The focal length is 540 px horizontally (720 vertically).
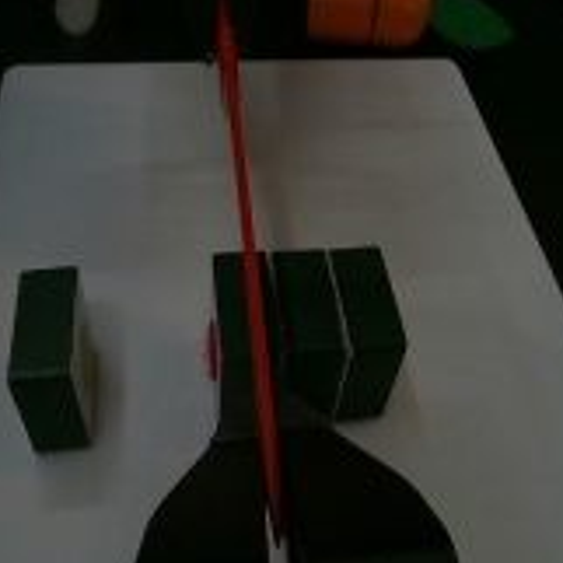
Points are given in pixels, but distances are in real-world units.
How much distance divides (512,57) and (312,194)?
18.4cm

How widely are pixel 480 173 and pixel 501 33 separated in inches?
4.70

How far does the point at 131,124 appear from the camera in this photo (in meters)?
0.302

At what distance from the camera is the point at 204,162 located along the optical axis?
28.9 centimetres

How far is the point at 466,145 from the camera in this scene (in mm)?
315

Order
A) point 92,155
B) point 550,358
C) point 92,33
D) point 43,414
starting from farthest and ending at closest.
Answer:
1. point 92,33
2. point 92,155
3. point 550,358
4. point 43,414

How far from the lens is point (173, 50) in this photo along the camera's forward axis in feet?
1.141

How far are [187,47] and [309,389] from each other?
0.741 feet

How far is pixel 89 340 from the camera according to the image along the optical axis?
19.9 centimetres

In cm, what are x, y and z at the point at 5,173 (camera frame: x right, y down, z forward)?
(-14.2, -4.2, 27.2)

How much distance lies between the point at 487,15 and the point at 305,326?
290 millimetres

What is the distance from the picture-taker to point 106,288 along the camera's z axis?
9.33 inches

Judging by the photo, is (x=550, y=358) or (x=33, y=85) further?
(x=33, y=85)

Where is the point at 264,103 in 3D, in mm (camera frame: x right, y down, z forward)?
(-11, -78, 322)

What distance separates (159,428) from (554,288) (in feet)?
0.616

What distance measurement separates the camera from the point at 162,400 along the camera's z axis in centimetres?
20.8

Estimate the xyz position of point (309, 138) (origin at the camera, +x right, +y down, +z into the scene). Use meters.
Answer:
(0.015, -0.060, 0.307)

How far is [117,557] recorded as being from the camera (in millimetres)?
174

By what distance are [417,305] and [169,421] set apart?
11.7 cm

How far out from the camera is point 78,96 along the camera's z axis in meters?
0.313

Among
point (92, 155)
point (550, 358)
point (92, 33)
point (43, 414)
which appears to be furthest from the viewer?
point (92, 33)

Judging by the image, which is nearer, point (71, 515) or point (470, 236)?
point (71, 515)
